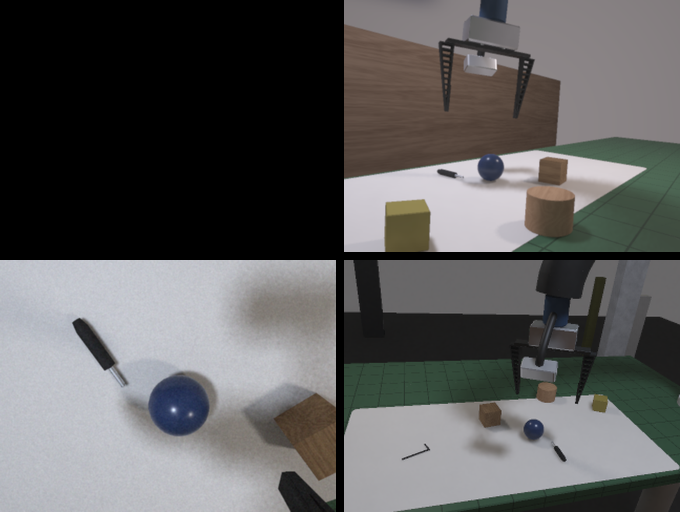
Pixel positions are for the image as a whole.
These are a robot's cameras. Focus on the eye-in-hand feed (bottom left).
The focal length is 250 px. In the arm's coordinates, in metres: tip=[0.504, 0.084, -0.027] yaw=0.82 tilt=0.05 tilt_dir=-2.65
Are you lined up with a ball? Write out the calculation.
Ball: pixel (178, 405)
Where the gripper would land: (154, 401)
Offset right in the image ≈ 0.016 m
Offset up in the image ≈ 0.001 m
Image right, in the arm's axes = (cos(yaw), sin(yaw)) = (cos(0.82), sin(0.82)) = (0.682, 0.731)
Image up, in the arm's axes = (-sin(yaw), cos(yaw)) = (-0.731, 0.682)
Move = offset right × image right + offset up × image up = 0.016 × (0.682, 0.731) + 0.001 × (-0.731, 0.682) = (0.010, 0.012) m
Target = tip + move = (0.504, 0.084) + (0.010, 0.012) = (0.514, 0.096) m
Length of the move = √(0.010² + 0.012²) = 0.016 m
Lined up (within 0.02 m)? 0.016 < 0.02, so yes
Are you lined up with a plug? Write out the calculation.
Plug: pixel (96, 349)
Where the gripper would land: (154, 401)
Offset right in the image ≈ -0.043 m
Offset up in the image ≈ 0.028 m
Image right, in the arm's axes = (cos(yaw), sin(yaw)) = (cos(0.82), sin(0.82)) = (0.682, 0.731)
Image up, in the arm's axes = (-sin(yaw), cos(yaw)) = (-0.731, 0.682)
Move = offset right × image right + offset up × image up = -0.043 × (0.682, 0.731) + 0.028 × (-0.731, 0.682) = (-0.050, -0.012) m
Target = tip + move = (0.504, 0.084) + (-0.050, -0.012) = (0.454, 0.072) m
Length of the move = √((-0.050)² + (-0.012)²) = 0.051 m
Lined up (within 0.02 m)? 0.051 ≥ 0.02, so no
